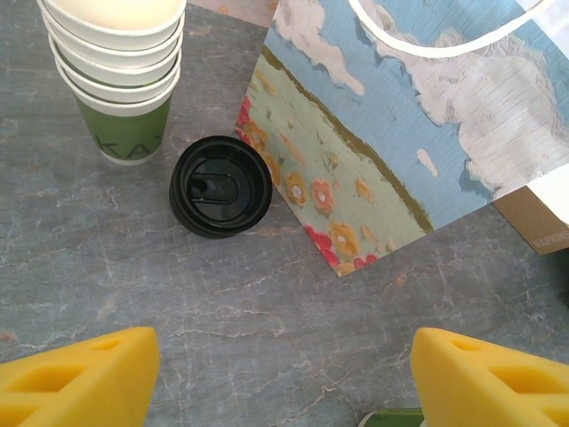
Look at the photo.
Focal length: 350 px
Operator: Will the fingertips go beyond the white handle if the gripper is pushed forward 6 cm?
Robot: no
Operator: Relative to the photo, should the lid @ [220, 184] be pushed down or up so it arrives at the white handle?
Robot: up
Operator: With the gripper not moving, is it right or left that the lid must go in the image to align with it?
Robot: right
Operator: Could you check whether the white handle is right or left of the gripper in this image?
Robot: right
